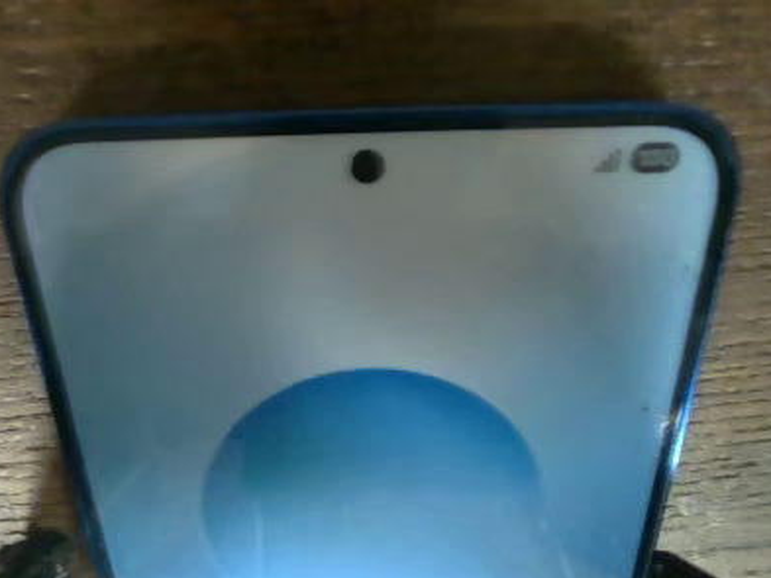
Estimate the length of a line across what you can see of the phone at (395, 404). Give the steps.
True span ≈ 7.5 cm
Endpoints: (53, 404), (687, 404)
Apparent span = 687 - 53 = 634 px
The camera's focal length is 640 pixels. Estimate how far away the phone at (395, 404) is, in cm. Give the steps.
Distance = focal length * true span / apparent span = 640 * 7.5 / 634 = 7.6 cm
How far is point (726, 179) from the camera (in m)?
0.07
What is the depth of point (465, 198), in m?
0.07
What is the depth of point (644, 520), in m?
0.08
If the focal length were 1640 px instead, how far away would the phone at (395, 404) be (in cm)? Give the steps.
Distance = focal length * true span / apparent span = 1640 * 7.5 / 634 = 19.4 cm
